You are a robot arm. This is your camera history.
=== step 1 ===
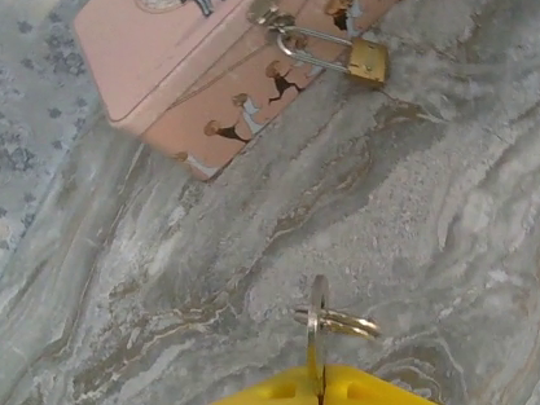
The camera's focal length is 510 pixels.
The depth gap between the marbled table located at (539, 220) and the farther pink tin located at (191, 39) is 8.6 centimeters.
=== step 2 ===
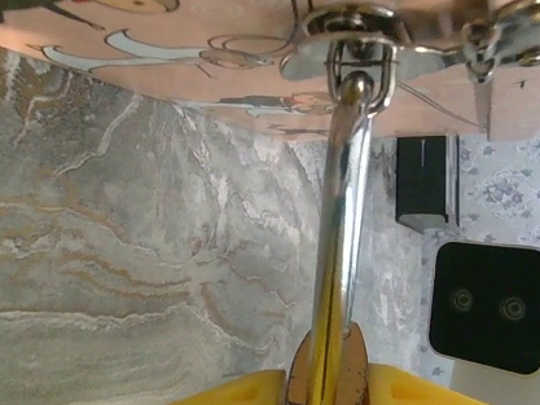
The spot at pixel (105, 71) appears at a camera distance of 9.5 centimeters.
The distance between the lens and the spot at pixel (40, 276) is 8.8 centimeters.
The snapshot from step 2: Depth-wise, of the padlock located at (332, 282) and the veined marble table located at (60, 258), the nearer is the padlock.
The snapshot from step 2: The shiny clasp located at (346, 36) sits 6.3 centimeters from the camera.
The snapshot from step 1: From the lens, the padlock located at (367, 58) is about 32.7 centimeters away.
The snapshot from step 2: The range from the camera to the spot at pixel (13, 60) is 8.4 centimeters.
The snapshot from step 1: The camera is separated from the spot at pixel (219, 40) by 31.8 centimeters.
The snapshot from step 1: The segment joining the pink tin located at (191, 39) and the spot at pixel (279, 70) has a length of 6.3 centimeters.
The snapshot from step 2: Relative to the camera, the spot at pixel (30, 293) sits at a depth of 8.6 centimeters.
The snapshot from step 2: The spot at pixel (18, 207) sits 8.4 centimeters from the camera.
